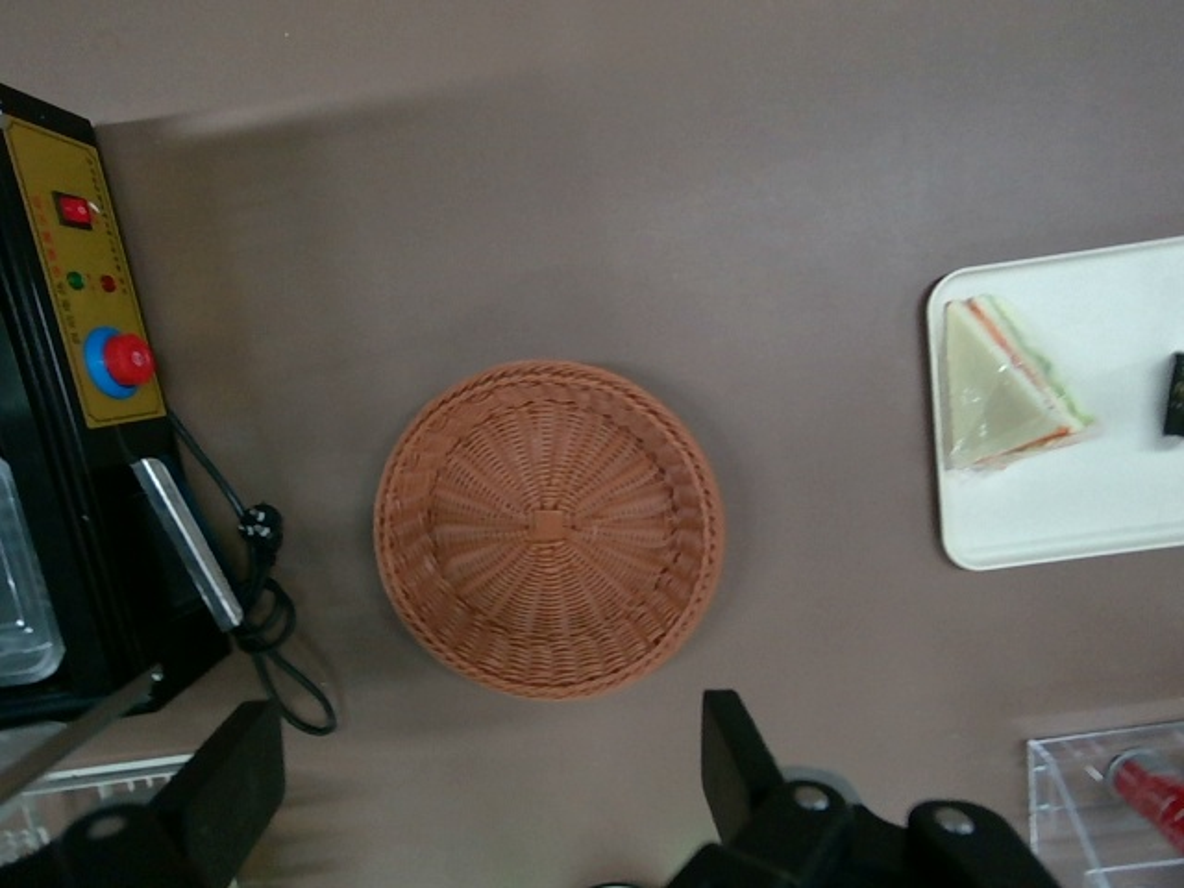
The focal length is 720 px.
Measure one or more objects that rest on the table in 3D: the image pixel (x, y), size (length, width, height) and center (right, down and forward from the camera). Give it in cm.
1. brown wicker basket: [548, 530], [28.6, 28.4, 5.4], [-3.6, 7.4, 62.8] cm

